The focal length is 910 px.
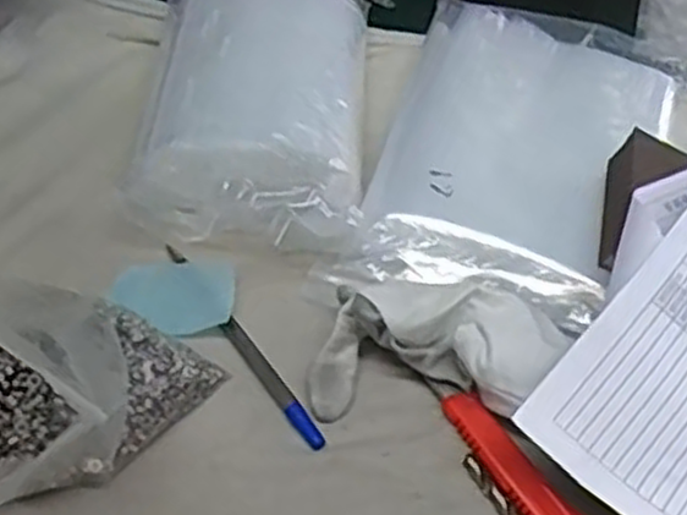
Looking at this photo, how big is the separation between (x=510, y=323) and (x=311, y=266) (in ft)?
0.37

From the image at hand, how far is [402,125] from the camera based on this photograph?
20.56 inches

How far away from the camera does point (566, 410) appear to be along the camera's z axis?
0.37 meters

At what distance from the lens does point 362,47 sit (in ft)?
1.88

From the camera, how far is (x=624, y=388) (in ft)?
1.24

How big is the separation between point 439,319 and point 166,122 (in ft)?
0.61

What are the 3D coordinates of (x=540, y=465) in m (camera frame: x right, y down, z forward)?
(0.089, 0.093, 0.399)

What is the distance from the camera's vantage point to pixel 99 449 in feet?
1.25

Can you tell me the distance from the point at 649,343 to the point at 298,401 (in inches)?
6.30

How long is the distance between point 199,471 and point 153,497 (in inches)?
0.88

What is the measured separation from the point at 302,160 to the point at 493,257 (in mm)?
109

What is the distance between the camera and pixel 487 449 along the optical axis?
1.335 ft

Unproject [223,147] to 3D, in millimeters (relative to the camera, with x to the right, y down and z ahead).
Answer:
(-60, -55, 468)

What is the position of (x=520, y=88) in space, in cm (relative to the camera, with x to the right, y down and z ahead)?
(10.4, -9.8, 53.0)

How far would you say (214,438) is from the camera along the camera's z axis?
1.353ft

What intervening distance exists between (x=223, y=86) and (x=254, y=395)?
7.02 inches

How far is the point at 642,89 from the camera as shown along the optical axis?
1.817ft

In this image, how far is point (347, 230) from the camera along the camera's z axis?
18.10 inches
